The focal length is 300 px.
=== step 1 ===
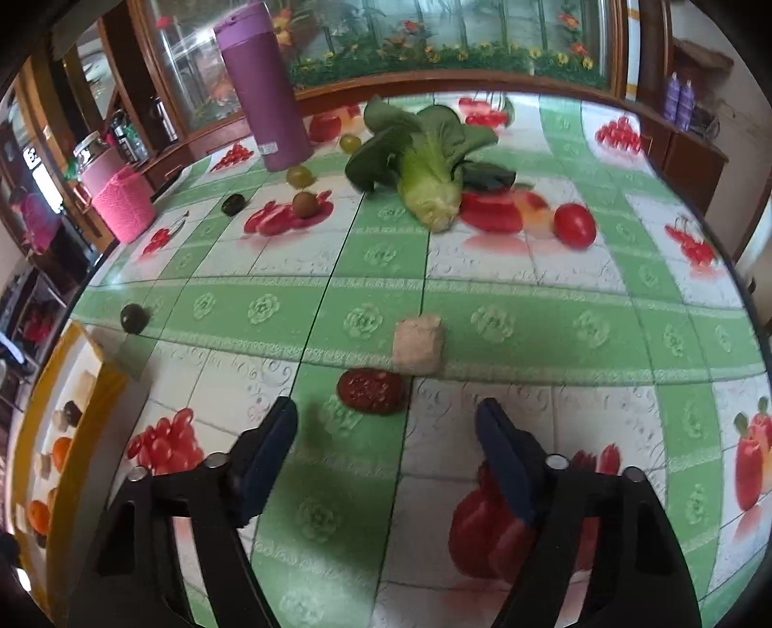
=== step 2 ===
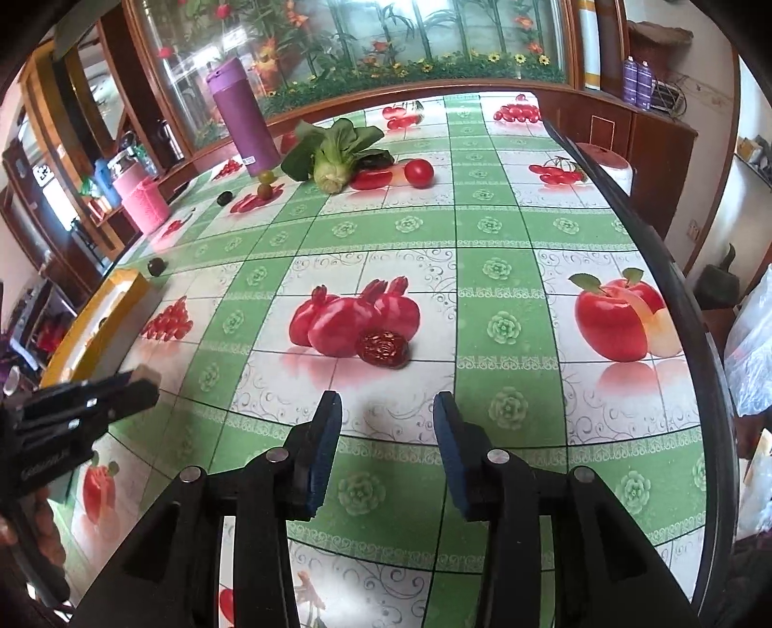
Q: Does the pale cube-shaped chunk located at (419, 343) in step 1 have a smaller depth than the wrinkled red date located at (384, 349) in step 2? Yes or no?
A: yes
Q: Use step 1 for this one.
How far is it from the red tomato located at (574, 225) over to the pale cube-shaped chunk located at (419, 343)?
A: 5.2 inches
